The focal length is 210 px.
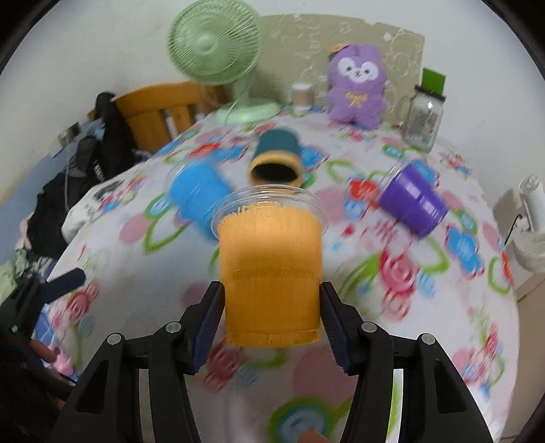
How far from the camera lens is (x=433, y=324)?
0.145m

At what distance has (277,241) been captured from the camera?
0.106 meters

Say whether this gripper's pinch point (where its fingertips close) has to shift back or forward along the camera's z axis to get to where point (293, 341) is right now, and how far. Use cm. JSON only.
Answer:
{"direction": "back", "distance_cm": 3.4}

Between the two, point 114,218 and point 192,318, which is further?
point 114,218

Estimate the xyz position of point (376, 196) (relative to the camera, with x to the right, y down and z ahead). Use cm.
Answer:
(14.5, -5.1, 25.9)

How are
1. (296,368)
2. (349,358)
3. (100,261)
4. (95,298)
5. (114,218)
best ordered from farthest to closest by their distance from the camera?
1. (114,218)
2. (100,261)
3. (95,298)
4. (296,368)
5. (349,358)

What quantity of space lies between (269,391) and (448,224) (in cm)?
30.2

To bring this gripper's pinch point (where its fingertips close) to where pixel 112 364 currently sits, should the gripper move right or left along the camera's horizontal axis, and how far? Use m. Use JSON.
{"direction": "left", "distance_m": 0.058}

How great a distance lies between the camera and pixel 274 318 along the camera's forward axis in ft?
0.321

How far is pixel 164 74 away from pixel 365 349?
89.5 centimetres

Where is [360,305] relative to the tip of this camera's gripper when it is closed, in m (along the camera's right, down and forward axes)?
(0.081, 0.029, 0.042)

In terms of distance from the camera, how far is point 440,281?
0.561 feet

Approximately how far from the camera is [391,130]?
16.22 inches

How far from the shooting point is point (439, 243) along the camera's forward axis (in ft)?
0.663

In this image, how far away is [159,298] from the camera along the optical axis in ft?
0.620

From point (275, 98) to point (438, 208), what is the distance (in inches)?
21.22

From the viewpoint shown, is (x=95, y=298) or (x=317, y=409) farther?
(x=95, y=298)

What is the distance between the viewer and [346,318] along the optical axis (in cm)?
8.4

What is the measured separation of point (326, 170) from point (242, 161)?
5.40 inches

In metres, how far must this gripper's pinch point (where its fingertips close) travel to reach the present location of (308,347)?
0.070

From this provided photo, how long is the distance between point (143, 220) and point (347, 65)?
51.0 cm

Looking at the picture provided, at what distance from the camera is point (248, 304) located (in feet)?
0.335

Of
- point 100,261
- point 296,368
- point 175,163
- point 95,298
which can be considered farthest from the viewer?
point 175,163

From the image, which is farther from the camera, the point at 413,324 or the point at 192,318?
the point at 413,324

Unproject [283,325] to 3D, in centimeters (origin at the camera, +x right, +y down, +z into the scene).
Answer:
(0.7, 4.6, 9.7)

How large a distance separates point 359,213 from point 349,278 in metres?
0.091

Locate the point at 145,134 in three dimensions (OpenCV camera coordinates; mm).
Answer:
(-566, -449, 754)
